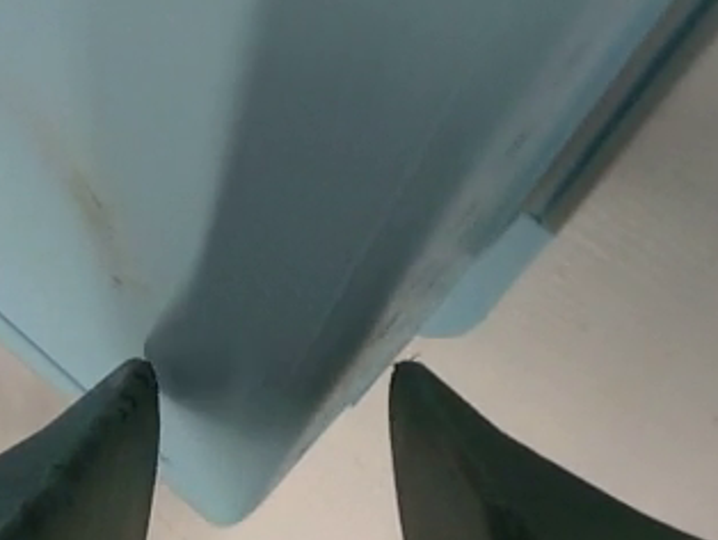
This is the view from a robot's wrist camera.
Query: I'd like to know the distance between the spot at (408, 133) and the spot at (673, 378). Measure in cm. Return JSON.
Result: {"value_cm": 13.2}
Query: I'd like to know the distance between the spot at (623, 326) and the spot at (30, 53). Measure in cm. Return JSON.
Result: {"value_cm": 14.0}
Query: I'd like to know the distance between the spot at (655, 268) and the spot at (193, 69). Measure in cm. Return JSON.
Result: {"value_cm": 12.1}
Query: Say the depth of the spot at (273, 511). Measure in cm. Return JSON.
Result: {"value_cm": 34.4}
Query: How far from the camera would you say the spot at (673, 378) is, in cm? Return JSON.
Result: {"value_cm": 20.3}
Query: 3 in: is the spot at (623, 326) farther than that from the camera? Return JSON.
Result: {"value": true}
